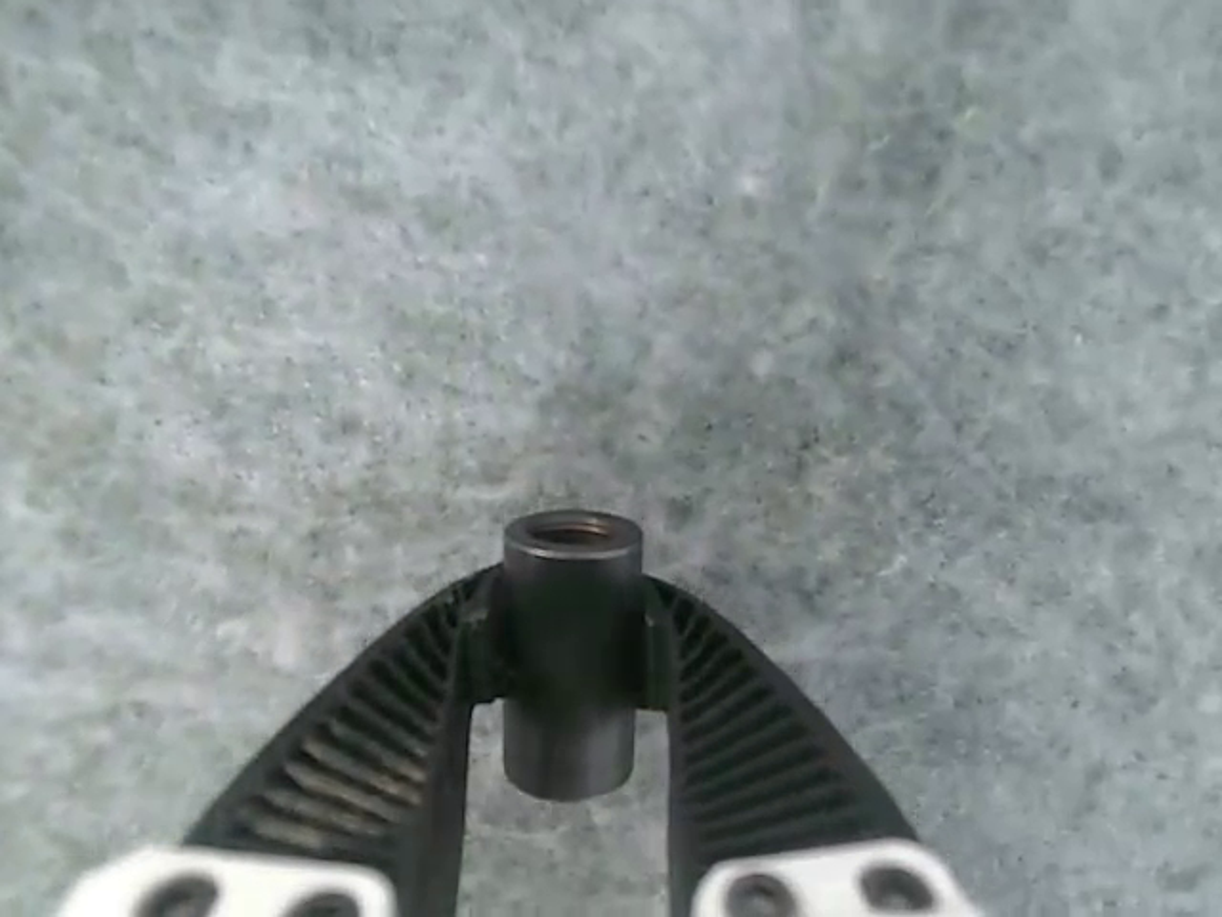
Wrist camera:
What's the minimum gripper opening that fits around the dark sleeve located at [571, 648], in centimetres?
The span of the dark sleeve located at [571, 648] from edge to edge is 2.0 centimetres.

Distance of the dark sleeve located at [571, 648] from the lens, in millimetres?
The dark sleeve located at [571, 648] appears at a camera distance of 114 millimetres.

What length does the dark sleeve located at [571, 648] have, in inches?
At full length, the dark sleeve located at [571, 648] measures close to 1.6 inches.

